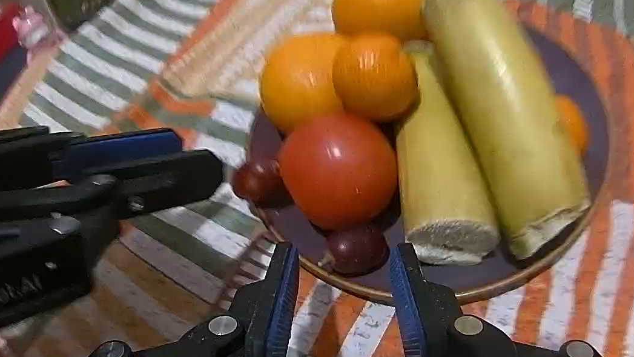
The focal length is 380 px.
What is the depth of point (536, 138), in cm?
11.3
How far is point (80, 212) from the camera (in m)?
0.077
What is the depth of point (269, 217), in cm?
17.0
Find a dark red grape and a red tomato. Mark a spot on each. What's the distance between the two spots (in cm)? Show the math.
Dark red grape: at (356, 251), depth ≈ 14.1 cm
Red tomato: at (336, 160), depth ≈ 14.3 cm
Gap across the image ≈ 3.5 cm
Depth gap = 14.3 - 14.1 = 0.2 cm
Total distance = √(gap across the image² + depth gap²) = √(3.5² + 0.2²) = 3.5 cm
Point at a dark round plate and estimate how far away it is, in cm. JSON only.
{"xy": [498, 273], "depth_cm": 12.9}
